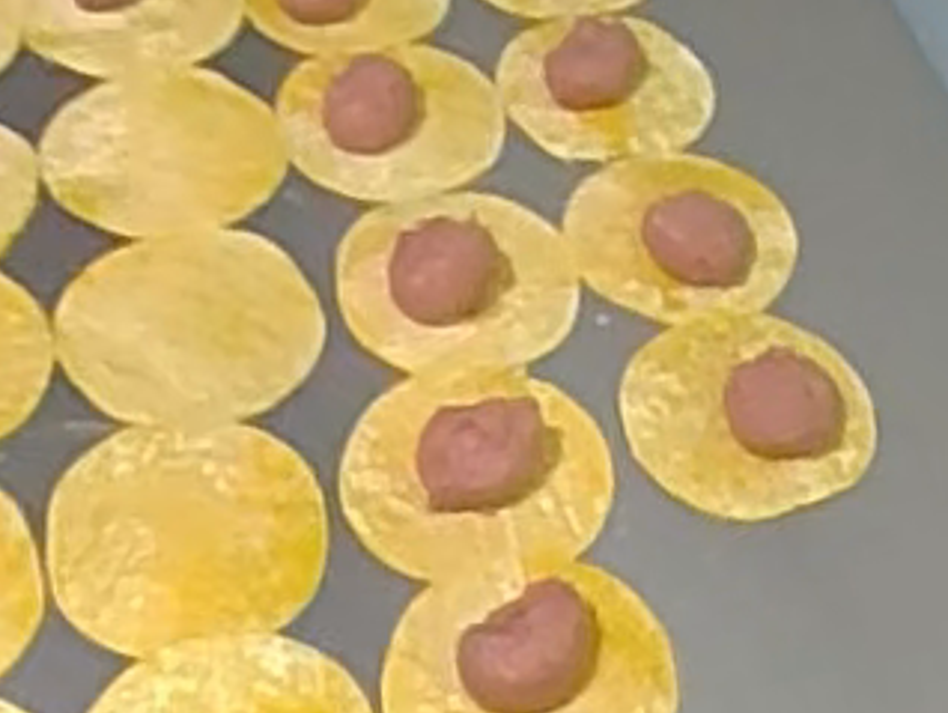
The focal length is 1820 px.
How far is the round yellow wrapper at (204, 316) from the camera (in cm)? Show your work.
Edges: (51, 324), (325, 324)
Real span ~ 9.1 cm
Span in the image = 325 - 51 = 274 px
Depth = focal length * real span / span in the image = 1820 * 9.1 / 274 = 60.4 cm
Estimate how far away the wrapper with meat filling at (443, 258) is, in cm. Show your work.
Edges: (333, 284), (581, 284)
Real span ~ 8.5 cm
Span in the image = 581 - 333 = 248 px
Depth = focal length * real span / span in the image = 1820 * 8.5 / 248 = 62.4 cm
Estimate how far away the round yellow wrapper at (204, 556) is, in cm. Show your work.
Edges: (43, 542), (329, 542)
Real span ~ 8.6 cm
Span in the image = 329 - 43 = 286 px
Depth = focal length * real span / span in the image = 1820 * 8.6 / 286 = 54.7 cm
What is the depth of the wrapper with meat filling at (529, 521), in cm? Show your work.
Edges: (336, 479), (615, 477)
Real span ~ 8.8 cm
Span in the image = sqrt((615 - 336)**2 + (479 - 477)**2) = 279 px
Depth = focal length * real span / span in the image = 1820 * 8.8 / 279 = 57.4 cm
